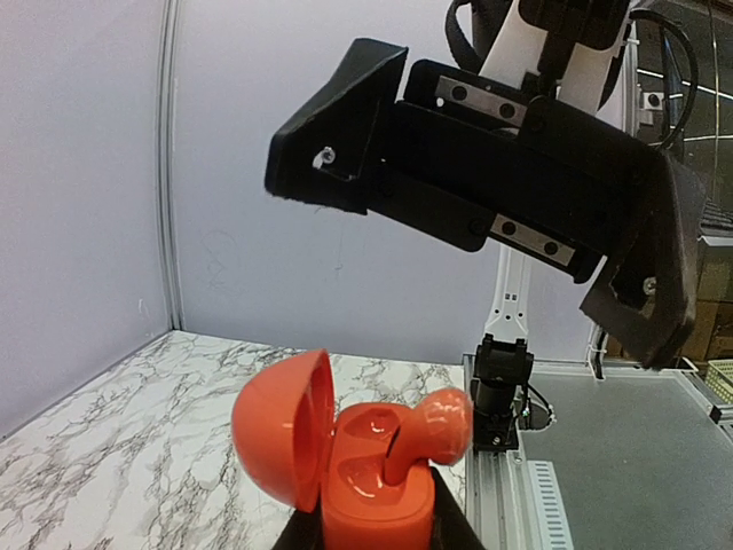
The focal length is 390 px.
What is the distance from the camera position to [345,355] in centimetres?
79.2

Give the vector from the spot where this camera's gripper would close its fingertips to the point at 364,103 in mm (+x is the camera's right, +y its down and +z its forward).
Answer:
(-4, -108, 18)

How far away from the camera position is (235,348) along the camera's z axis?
0.807 meters

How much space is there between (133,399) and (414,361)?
1.908ft

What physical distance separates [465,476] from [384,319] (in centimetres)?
42.0

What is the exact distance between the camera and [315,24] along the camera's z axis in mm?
683

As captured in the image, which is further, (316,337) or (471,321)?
(316,337)

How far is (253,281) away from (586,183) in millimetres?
826

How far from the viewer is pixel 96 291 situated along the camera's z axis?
0.664 m

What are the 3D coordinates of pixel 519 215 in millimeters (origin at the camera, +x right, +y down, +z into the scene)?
(59, -27, 148)

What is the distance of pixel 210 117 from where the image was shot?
0.784 meters

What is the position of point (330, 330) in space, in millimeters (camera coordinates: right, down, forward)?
(-97, 108, 859)

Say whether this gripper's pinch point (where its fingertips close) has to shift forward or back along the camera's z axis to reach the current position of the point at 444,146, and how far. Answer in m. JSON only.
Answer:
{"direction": "forward", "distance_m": 0.049}

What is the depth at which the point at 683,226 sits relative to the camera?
0.252 feet

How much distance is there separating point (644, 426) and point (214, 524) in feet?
2.204

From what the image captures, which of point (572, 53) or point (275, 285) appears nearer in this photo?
point (572, 53)

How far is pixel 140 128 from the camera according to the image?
73.4 centimetres

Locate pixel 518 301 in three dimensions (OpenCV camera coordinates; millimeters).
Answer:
(199, 27, 508)

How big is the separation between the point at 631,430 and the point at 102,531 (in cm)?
78.2

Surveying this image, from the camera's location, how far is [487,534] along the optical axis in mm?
362

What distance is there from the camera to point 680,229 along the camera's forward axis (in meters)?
0.076

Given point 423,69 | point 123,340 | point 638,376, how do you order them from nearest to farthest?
1. point 423,69
2. point 638,376
3. point 123,340

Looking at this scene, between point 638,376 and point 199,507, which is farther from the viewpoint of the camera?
point 638,376

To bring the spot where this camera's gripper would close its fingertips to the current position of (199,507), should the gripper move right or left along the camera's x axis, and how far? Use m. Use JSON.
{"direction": "left", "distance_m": 0.211}

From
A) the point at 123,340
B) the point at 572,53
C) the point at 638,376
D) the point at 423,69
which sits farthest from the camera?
the point at 123,340

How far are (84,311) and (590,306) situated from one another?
32.93 inches

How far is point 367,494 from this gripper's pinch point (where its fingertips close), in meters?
0.031
